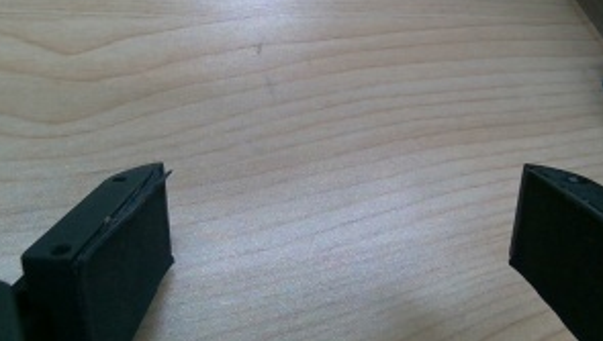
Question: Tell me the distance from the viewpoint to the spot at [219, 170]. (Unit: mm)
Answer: Looks like 119 mm.

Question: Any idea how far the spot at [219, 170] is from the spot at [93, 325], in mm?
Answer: roughly 63 mm

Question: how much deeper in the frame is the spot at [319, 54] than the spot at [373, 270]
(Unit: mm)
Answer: Just about 36 mm.

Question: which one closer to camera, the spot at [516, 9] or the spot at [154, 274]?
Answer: The spot at [154, 274] is nearer.

